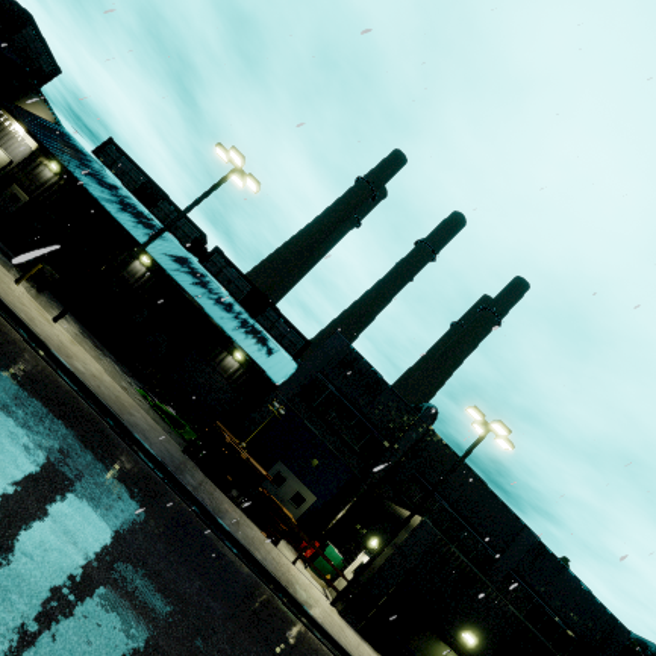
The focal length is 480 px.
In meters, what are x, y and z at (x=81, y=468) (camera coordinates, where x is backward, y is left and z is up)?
(-9.04, 4.75, -2.74)

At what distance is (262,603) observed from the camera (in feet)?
38.3

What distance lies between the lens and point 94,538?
709 centimetres

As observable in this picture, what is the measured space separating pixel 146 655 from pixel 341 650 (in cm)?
1013

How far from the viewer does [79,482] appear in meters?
8.42

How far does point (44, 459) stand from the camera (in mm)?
7992

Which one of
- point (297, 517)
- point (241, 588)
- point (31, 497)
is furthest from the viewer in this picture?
point (297, 517)

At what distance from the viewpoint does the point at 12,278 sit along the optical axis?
19383 millimetres

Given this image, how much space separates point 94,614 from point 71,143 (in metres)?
36.3

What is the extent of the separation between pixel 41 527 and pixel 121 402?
1123 centimetres

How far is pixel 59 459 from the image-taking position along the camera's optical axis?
8.54m

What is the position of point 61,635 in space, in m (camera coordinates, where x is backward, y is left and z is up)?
(-4.69, 2.74, -3.17)

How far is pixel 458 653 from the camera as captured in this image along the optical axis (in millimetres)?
18581

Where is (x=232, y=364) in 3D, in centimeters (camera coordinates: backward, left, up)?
(-3446, 686, -274)

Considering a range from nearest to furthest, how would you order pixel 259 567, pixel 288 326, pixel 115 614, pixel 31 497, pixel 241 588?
1. pixel 115 614
2. pixel 31 497
3. pixel 241 588
4. pixel 259 567
5. pixel 288 326

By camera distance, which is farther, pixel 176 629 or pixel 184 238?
pixel 184 238

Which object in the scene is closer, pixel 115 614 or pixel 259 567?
pixel 115 614

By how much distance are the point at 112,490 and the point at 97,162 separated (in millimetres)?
32524

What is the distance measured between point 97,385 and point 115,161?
2956 centimetres

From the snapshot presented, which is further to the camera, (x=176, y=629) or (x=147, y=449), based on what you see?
(x=147, y=449)

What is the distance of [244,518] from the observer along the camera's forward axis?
709 inches

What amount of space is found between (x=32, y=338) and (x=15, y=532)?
10.1m

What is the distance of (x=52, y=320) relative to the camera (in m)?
18.6
